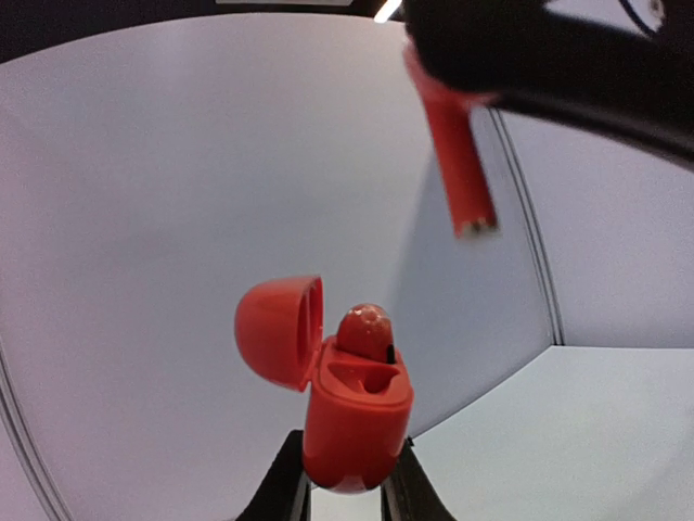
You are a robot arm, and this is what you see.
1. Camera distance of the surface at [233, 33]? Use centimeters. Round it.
63 centimeters
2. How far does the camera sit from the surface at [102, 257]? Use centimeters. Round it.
50 centimeters
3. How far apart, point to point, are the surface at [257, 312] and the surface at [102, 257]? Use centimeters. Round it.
56 centimeters
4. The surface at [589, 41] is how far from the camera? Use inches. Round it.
1 inch
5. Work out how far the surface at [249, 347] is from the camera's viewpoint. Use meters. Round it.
0.08 meters
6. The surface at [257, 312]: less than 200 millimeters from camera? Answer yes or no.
yes
